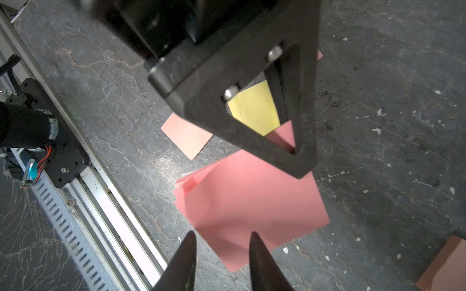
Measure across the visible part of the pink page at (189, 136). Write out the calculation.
Physical span ≈ 7.4 cm
Opposite edges: (167, 119), (202, 147)
Apparent span = √((202 − 167)² + (147 − 119)²) = 45 px
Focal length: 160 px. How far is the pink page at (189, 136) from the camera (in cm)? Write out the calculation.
Distance = focal length × physical span / apparent span = 160 × 7.4 / 45 = 26.3 cm
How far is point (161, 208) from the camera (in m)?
0.263
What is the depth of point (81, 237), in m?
0.274
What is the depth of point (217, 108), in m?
0.065
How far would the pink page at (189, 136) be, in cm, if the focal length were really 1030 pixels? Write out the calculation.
Distance = focal length × physical span / apparent span = 1030 × 7.4 / 45 = 169.4 cm
